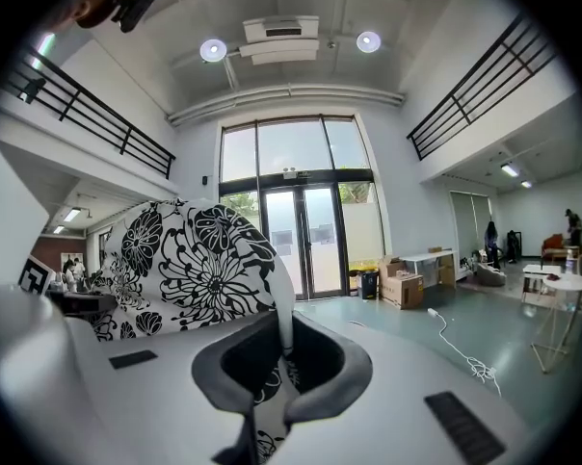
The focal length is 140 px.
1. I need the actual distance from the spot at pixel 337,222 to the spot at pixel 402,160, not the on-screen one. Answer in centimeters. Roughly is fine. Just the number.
230
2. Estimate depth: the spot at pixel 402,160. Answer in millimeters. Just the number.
2839
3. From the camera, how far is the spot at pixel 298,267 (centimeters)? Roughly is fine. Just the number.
292
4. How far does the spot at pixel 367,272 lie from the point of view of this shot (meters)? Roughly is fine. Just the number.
2.48
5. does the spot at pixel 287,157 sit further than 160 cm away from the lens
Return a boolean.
true
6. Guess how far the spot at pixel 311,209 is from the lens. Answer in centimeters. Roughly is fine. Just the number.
304
